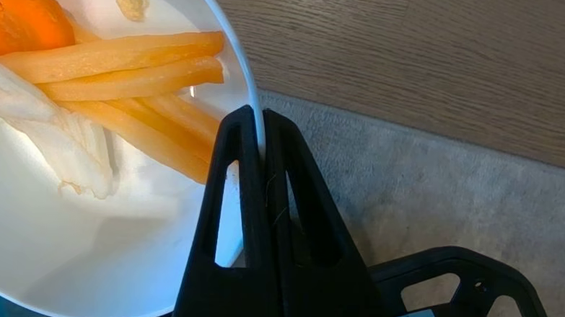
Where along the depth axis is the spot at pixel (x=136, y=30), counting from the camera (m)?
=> It's about 0.140 m away.
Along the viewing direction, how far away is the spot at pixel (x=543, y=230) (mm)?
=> Its depth is about 815 mm.
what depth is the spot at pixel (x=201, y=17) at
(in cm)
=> The camera is 13.5 cm from the spot at pixel (x=201, y=17).
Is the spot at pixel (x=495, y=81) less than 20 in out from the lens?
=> No.
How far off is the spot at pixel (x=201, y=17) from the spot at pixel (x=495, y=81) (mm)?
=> roughly 706 mm
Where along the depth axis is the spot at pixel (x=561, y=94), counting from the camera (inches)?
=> The spot at pixel (x=561, y=94) sits about 29.6 in away.
